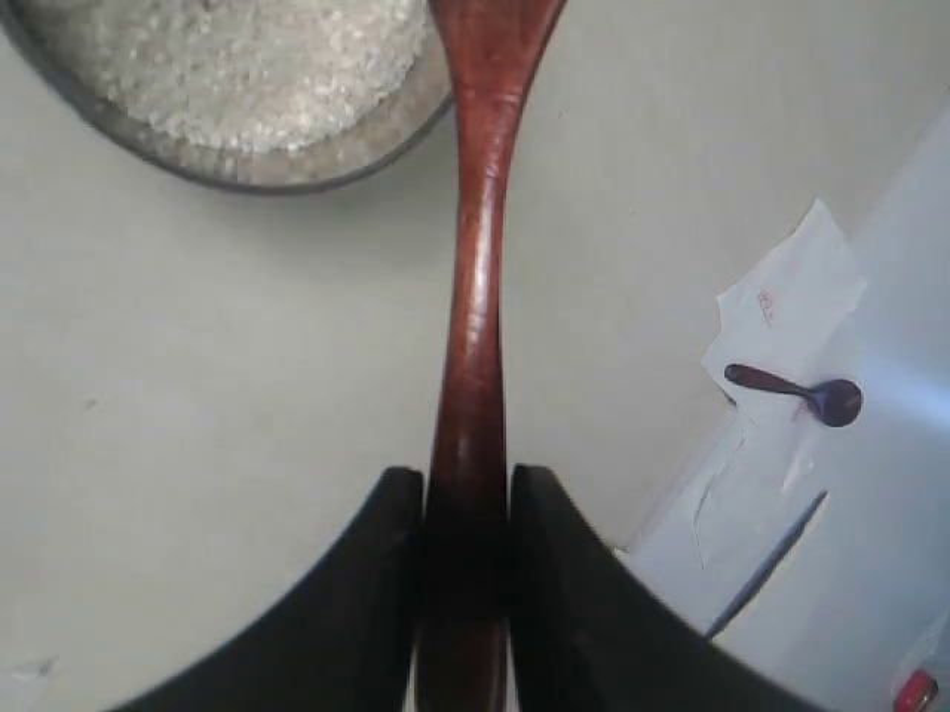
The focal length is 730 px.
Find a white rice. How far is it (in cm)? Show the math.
Location: (248, 74)
Opposite edges: (79, 76), (404, 76)
Apparent size = 404 - 79 = 325 px
Physical size ≈ 9.0 cm
Distance = focal length · physical size / apparent size = 730 · 9.0 / 325 = 20.2 cm
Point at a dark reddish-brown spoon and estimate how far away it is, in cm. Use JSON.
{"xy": [493, 37], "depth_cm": 10.9}
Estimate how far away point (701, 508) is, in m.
0.555
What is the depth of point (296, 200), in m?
0.281
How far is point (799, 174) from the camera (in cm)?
48.4
